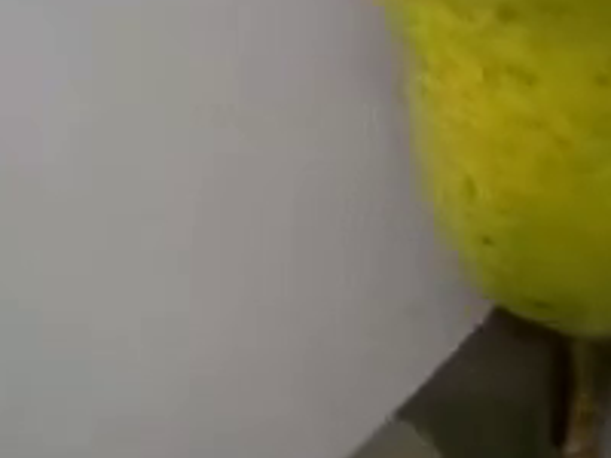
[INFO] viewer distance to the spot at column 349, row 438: 11.8 centimeters
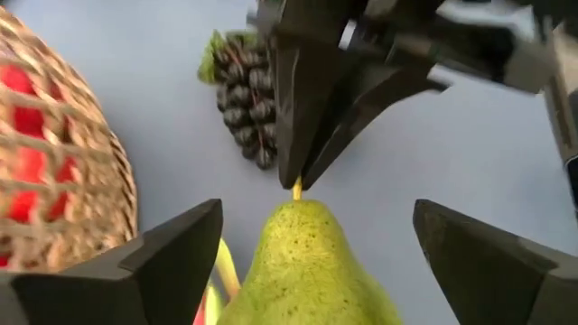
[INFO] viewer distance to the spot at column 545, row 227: 22.3 centimeters
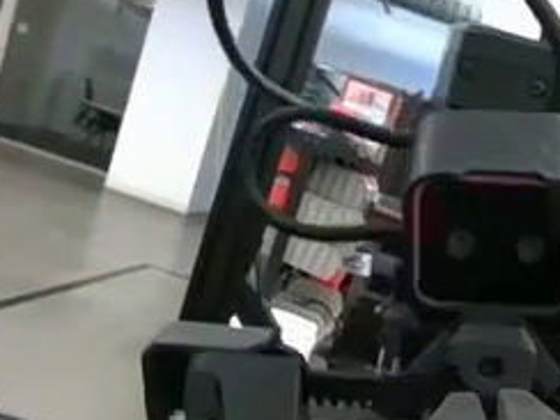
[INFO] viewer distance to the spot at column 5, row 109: 604.5 centimeters
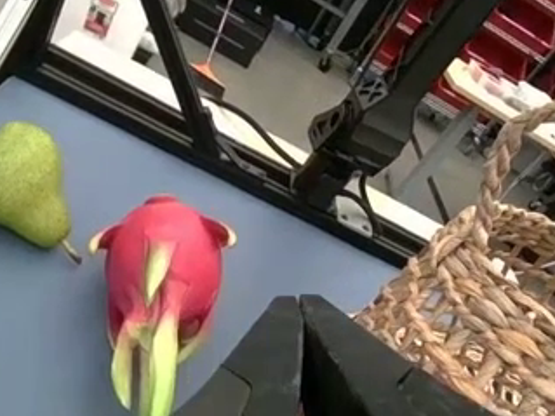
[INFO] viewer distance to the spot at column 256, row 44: 337.8 centimeters
